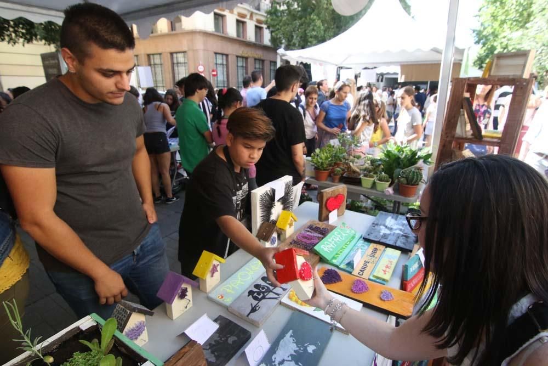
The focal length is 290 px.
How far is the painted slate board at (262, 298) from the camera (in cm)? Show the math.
Opposite edges: (267, 277), (238, 316)
Real size ≈ 20.2 cm
Apparent size = √((267 − 238)² + (316 − 277)²) = 49 px
Distance from the camera = focal length × real size ÷ apparent size = 290 × 20.2 ÷ 49 = 119.6 cm
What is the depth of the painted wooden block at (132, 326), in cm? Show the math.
Opposite edges: (112, 315), (148, 336)
Real size ≈ 13.6 cm
Apparent size = √((148 − 112)² + (336 − 315)²) = 42 px
Distance from the camera = focal length × real size ÷ apparent size = 290 × 13.6 ÷ 42 = 93.9 cm
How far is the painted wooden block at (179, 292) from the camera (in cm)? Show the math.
Opposite edges: (188, 278), (168, 317)
Real size ≈ 16.8 cm
Apparent size = √((188 − 168)² + (317 − 278)²) = 44 px
Distance from the camera = focal length × real size ÷ apparent size = 290 × 16.8 ÷ 44 = 110.7 cm
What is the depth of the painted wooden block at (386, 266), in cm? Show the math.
Opposite edges: (392, 248), (377, 282)
Real size ≈ 18.6 cm
Apparent size = √((392 − 377)² + (282 − 248)²) = 37 px
Distance from the camera = focal length × real size ÷ apparent size = 290 × 18.6 ÷ 37 = 145.8 cm
